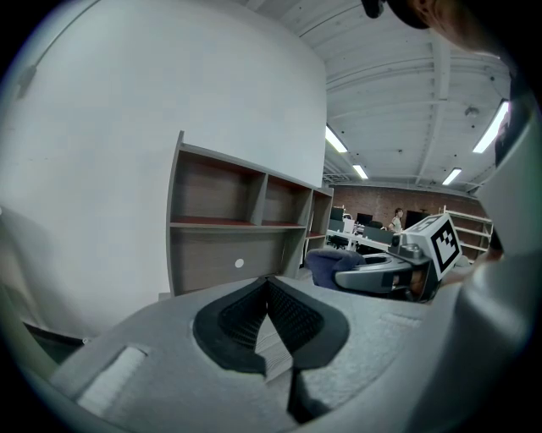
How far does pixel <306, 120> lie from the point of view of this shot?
31.1 in
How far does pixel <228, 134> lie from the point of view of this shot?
19.3 in
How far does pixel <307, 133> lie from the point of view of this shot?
31.9 in
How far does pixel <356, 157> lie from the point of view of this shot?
133.0 in
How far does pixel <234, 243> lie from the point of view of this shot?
23.3 in
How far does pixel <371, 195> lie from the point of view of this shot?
182.9 in
